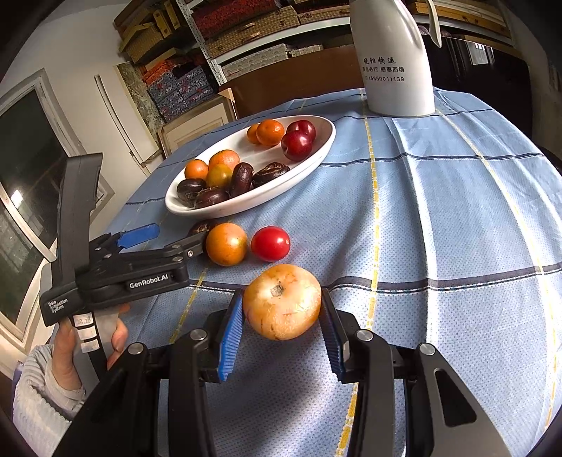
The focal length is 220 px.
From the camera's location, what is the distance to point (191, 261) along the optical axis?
0.720ft

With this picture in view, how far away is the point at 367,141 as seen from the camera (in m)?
0.263

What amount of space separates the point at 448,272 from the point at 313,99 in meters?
0.569

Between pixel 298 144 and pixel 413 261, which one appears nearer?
pixel 413 261

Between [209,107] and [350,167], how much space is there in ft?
3.974

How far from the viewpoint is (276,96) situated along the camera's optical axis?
1009 millimetres

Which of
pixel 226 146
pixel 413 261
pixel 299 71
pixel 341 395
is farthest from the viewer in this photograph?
pixel 299 71

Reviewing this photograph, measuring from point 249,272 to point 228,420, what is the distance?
4.74 inches

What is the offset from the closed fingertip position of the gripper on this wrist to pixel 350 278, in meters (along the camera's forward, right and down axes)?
(0.009, 0.045, -0.010)

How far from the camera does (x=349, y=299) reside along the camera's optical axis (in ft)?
0.420

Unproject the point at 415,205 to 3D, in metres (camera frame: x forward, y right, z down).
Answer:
(0.162, 0.117, -0.030)

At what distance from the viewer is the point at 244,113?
1112mm

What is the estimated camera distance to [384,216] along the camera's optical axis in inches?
6.62

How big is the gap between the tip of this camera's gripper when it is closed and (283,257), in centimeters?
4.8

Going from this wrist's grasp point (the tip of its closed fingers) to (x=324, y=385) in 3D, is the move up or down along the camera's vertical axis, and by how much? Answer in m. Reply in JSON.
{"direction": "down", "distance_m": 0.046}

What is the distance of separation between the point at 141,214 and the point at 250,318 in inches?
15.90

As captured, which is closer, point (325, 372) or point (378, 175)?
point (325, 372)

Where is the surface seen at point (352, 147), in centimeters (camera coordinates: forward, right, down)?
(26.3, 9.4, -12.4)

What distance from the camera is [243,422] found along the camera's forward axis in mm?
96

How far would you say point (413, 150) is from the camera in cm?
21.7

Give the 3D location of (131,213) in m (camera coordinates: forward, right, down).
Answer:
(0.412, -0.350, -0.059)

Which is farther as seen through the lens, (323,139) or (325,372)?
(323,139)

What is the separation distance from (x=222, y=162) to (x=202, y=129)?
1.152 m

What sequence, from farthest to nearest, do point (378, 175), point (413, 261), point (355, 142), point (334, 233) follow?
point (355, 142) → point (378, 175) → point (334, 233) → point (413, 261)

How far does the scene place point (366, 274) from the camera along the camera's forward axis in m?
0.138

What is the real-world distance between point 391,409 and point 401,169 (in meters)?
0.225

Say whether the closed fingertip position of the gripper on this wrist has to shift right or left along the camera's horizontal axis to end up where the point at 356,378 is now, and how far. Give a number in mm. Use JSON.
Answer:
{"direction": "right", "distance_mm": 26}
